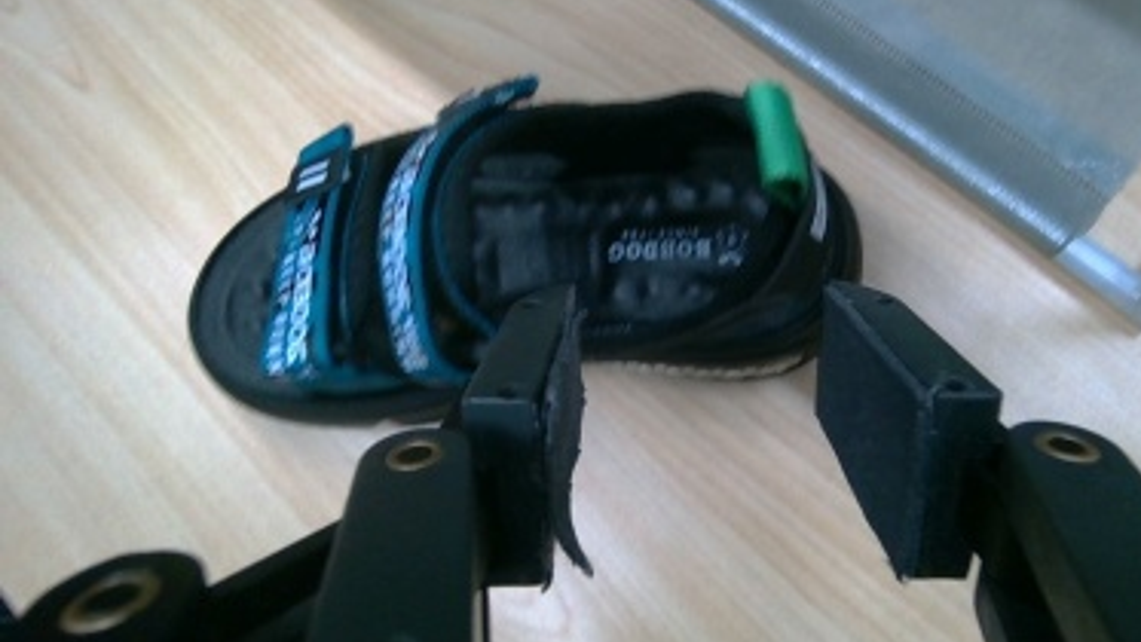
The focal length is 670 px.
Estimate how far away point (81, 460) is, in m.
0.216
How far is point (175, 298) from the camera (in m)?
0.226
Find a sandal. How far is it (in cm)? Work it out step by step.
Pixel: (659, 203)
Edge pixels: (196, 284), (846, 200)
Apparent span = √((846 - 196)² + (284 - 200)²) = 655 px
Actual span ≈ 18.4 cm
Depth = focal length × actual span / apparent span = 670 × 18.4 / 655 = 18.8 cm
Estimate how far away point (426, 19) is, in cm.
24.3
